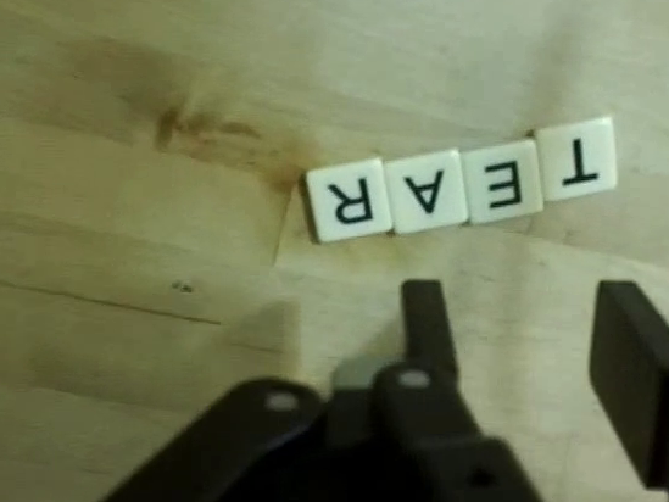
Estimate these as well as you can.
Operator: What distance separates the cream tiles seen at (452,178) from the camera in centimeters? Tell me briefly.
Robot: Somewhere near 21.7 cm.
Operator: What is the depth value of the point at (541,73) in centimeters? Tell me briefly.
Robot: About 21.2 cm.
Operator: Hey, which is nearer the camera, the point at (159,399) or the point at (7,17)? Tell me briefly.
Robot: The point at (7,17) is the nearer one.
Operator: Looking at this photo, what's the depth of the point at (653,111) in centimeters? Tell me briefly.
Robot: The camera is 21.7 cm from the point at (653,111).
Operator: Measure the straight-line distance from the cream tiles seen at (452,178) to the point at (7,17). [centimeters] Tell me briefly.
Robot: About 10.8 cm apart.
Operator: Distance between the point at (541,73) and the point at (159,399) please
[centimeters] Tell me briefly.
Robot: roughly 12.9 cm
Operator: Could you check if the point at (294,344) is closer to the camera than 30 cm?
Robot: Yes.
